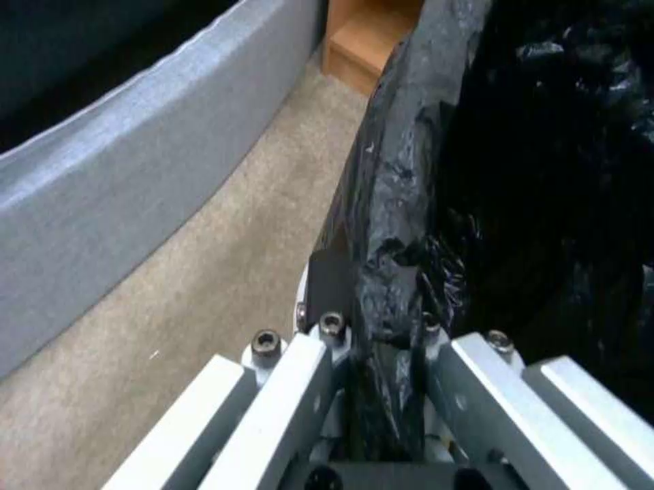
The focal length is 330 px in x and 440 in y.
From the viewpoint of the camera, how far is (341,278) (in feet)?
0.377

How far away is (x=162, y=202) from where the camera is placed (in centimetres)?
47.1

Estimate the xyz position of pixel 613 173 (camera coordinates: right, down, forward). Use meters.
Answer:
(0.179, -0.034, 0.206)

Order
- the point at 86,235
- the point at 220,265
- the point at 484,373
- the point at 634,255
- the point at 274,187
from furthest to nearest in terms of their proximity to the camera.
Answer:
the point at 274,187
the point at 220,265
the point at 86,235
the point at 634,255
the point at 484,373

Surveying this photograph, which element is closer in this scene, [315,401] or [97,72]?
[315,401]

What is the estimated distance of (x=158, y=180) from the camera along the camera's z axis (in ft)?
1.465

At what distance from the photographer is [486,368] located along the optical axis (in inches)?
3.17

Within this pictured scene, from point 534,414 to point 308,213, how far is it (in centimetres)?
52.4

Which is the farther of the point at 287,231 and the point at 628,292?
the point at 287,231

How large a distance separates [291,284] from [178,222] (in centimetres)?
19.2

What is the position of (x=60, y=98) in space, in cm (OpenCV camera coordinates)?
(-28.0, -11.6, 34.4)

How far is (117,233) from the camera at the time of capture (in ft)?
1.420

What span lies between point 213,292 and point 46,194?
217 mm

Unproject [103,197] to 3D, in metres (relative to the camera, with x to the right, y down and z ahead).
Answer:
(-0.266, -0.043, 0.391)

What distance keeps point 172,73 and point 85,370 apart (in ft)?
1.010

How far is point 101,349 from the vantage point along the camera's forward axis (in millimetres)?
438

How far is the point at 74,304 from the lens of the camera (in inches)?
16.95

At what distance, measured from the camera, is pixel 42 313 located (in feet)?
1.314

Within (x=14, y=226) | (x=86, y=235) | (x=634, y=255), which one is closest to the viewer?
(x=634, y=255)

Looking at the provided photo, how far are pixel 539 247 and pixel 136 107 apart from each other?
0.428 meters

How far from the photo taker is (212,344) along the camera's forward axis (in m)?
0.462

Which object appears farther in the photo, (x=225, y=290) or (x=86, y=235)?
(x=225, y=290)

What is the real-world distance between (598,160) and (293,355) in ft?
0.749
